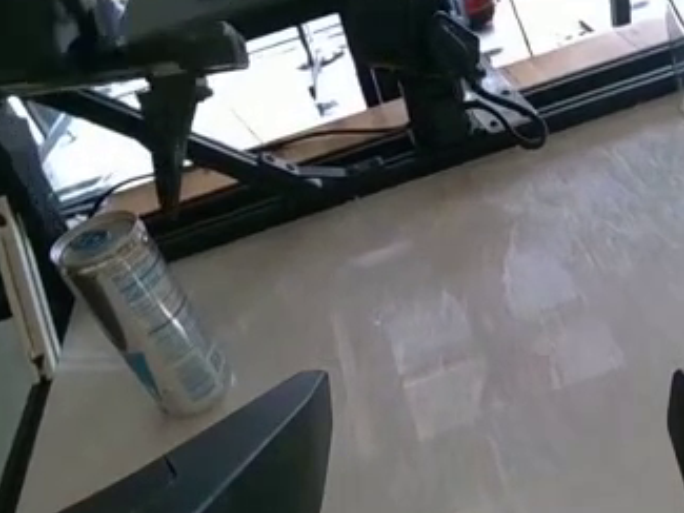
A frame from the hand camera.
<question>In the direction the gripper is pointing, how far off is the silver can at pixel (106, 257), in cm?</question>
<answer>About 26.8 cm.</answer>
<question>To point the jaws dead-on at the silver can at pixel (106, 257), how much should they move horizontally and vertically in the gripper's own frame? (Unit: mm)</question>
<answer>Move the gripper 202 mm to the left and 66 mm down.</answer>
